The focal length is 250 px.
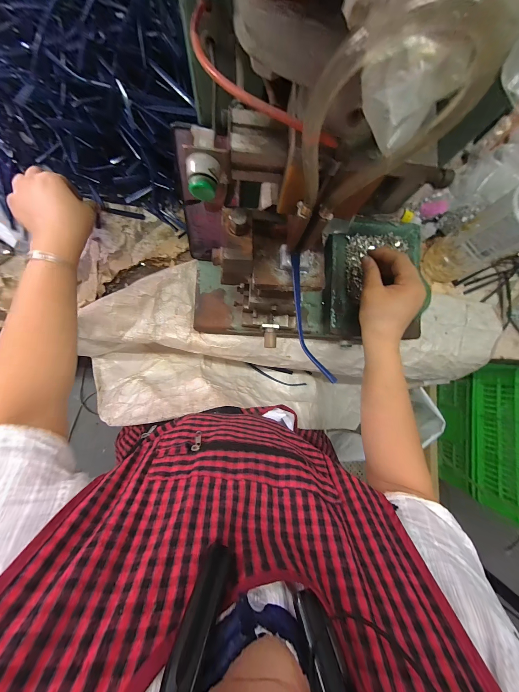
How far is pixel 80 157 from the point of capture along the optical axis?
0.38 m

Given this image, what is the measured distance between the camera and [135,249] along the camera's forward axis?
0.45 m

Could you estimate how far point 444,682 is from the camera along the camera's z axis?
15.2cm

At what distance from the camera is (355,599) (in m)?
0.18

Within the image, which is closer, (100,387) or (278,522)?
(278,522)

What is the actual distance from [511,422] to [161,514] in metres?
2.42

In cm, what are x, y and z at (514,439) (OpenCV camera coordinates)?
(177.2, 65.1, 170.7)

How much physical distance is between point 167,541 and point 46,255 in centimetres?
35.0

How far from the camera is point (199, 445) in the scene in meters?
0.29

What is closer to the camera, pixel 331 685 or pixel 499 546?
pixel 331 685

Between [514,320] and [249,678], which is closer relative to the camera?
[249,678]

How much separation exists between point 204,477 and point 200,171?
0.26 metres

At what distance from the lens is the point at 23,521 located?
0.19 metres

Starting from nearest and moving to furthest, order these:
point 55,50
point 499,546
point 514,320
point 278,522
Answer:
point 278,522 < point 55,50 < point 514,320 < point 499,546

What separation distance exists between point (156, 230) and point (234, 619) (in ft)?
1.73

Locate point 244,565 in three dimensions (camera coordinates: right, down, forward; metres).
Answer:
(-0.011, 0.164, 0.184)

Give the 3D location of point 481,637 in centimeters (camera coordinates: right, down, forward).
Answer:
(15.9, 20.9, 17.6)

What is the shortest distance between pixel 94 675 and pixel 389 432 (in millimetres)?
357

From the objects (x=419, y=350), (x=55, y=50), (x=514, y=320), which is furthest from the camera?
(x=514, y=320)

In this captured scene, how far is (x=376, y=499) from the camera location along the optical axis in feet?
0.91

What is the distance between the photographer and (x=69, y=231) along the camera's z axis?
1.052ft

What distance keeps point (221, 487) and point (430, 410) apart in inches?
31.57

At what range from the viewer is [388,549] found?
21.8 cm
